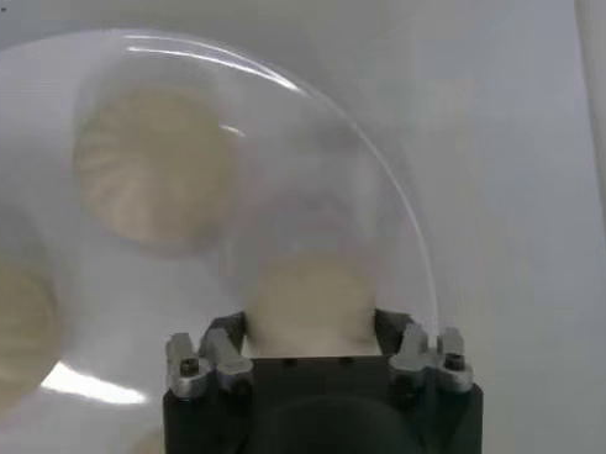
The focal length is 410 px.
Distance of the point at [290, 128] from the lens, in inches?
~9.5 in
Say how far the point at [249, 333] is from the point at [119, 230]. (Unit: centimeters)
~9.3 cm
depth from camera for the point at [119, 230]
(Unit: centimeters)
~22.4 cm
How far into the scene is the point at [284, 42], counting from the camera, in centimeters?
~25.8 cm
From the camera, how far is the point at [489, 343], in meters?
~0.272 m
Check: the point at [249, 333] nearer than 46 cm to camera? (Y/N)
Y
